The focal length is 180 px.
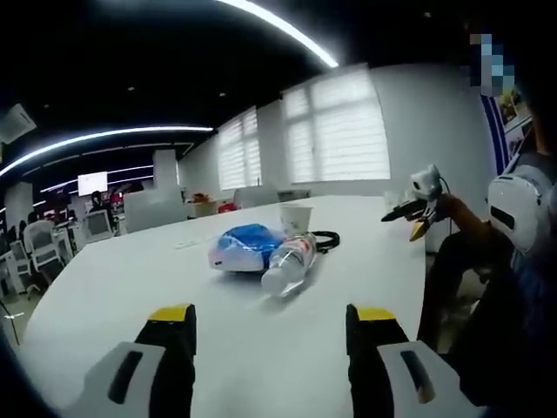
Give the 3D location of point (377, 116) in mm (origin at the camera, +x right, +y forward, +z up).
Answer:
(1341, 1917, 1397)

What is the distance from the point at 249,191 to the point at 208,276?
1.743 meters

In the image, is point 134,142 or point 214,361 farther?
point 134,142

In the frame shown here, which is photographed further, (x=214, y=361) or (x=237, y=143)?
(x=237, y=143)

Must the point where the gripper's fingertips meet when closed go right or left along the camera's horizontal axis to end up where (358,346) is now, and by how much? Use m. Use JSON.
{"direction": "right", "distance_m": 0.040}

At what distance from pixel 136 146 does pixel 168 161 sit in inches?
51.81

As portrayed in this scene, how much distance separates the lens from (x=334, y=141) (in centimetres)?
245.2

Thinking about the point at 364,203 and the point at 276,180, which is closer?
the point at 364,203

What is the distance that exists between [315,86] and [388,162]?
5.511 feet

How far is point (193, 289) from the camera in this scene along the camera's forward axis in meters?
0.275

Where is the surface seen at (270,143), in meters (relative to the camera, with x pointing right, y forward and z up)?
(-0.132, 3.274, 1.459)

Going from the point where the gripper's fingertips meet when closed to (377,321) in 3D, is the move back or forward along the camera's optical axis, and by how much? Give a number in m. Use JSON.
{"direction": "back", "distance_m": 0.049}

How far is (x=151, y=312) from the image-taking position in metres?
0.201

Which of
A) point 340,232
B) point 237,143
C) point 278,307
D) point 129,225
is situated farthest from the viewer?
point 237,143

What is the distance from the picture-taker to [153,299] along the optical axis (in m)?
0.235

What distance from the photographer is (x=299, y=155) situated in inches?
114.67

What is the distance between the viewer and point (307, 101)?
2549mm

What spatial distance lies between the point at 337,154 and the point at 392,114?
104.4 cm

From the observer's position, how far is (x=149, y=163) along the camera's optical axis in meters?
4.734

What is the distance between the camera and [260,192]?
1.987 meters

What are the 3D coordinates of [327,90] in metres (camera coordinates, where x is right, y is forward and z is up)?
(0.784, 2.266, 2.025)

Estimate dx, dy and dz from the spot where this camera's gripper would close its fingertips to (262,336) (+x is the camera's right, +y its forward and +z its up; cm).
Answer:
(-1.4, 4.8, -7.6)

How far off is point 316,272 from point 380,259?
138mm

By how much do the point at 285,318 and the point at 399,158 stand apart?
8.041 ft

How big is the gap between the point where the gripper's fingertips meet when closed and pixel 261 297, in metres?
0.142

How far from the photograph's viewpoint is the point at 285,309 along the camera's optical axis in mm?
218

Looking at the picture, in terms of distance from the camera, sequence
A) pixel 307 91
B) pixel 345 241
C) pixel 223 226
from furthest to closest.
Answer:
1. pixel 307 91
2. pixel 223 226
3. pixel 345 241
